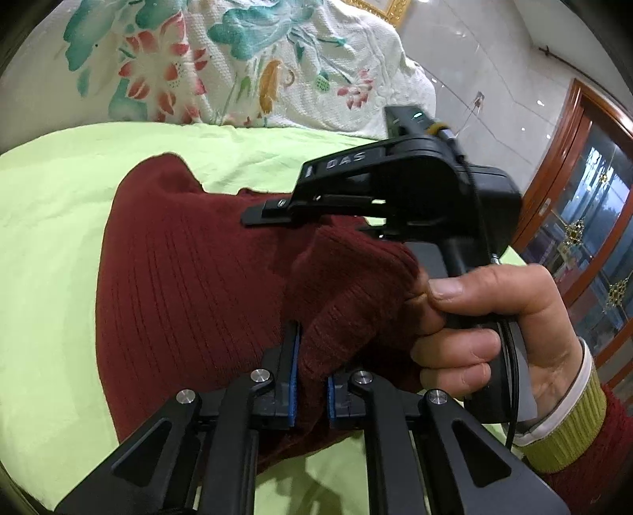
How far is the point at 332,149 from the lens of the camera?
1.529ft

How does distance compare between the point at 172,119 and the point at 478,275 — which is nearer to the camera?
the point at 478,275

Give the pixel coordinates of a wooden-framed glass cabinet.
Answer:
[586, 246]

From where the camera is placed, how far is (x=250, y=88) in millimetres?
377

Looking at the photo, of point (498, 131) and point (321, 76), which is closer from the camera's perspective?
point (321, 76)

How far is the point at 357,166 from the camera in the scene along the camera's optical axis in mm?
105

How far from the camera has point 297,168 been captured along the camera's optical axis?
14.33 inches

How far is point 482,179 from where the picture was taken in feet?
0.305

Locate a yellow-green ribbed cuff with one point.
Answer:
(570, 428)

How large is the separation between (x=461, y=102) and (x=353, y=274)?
145.8cm

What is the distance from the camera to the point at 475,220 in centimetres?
10.2

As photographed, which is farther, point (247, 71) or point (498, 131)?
point (498, 131)

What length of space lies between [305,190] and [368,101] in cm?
60.1

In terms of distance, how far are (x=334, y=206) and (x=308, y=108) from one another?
18.73 inches

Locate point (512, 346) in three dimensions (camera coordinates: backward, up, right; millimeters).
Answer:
(-81, -37, 94)

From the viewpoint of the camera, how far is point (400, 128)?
0.133 m

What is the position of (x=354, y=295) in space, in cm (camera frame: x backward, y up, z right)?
(-8.3, -1.0, 1.5)

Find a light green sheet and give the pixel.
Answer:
(52,190)

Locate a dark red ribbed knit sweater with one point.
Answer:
(190, 285)

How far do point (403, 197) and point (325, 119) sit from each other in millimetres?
516

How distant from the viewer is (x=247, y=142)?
0.381 m
